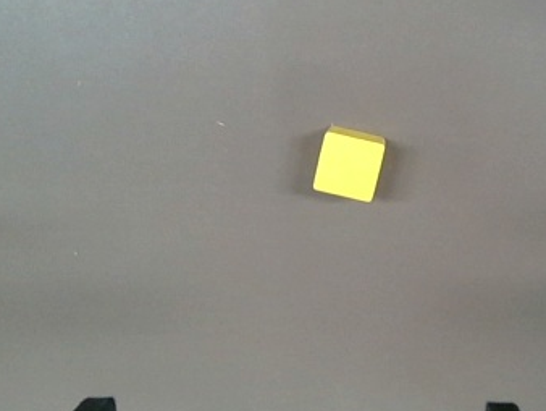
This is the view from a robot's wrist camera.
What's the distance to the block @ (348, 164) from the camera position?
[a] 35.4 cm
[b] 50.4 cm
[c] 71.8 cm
b
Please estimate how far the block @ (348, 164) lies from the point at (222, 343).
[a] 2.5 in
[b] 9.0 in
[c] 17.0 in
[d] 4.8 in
b
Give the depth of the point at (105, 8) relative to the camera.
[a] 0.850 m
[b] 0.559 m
b
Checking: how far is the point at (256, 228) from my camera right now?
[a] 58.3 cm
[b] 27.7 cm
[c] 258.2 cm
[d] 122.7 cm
a
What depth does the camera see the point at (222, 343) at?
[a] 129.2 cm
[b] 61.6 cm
b
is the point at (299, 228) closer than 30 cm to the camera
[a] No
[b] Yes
a
